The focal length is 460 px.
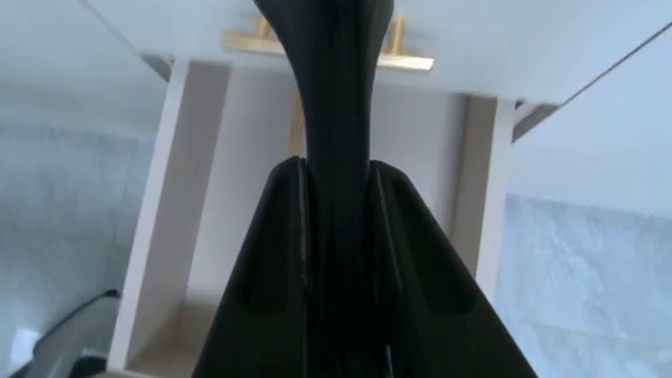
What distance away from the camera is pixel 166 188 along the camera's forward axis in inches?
19.36

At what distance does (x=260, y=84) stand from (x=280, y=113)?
0.048 m

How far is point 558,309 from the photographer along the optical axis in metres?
0.881

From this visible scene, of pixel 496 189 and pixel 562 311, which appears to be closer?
pixel 496 189

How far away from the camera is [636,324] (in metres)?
0.868

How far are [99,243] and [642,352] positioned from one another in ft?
3.528

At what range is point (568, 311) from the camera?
34.61 inches

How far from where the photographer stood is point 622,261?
0.859m

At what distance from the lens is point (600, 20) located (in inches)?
11.95

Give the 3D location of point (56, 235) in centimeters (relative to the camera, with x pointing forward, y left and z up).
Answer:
(92.1, 59.5, -9.9)

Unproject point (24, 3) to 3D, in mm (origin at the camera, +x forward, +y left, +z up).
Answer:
(386, 281, 168)

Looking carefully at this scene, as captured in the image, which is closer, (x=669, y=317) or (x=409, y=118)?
(x=409, y=118)

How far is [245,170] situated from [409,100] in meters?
0.224

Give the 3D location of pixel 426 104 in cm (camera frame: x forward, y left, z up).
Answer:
(56.4, -10.9, 10.3)

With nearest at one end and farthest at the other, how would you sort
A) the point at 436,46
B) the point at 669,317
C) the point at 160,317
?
the point at 436,46
the point at 160,317
the point at 669,317

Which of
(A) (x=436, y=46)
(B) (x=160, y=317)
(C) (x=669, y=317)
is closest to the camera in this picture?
(A) (x=436, y=46)

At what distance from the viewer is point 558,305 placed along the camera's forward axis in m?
0.880

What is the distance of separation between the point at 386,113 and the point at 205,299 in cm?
32.6

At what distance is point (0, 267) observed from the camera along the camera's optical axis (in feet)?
3.072

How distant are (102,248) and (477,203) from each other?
77.8 centimetres

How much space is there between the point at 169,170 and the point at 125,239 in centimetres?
50.2

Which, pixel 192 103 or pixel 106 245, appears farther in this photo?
pixel 106 245

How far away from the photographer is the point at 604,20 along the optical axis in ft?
0.994
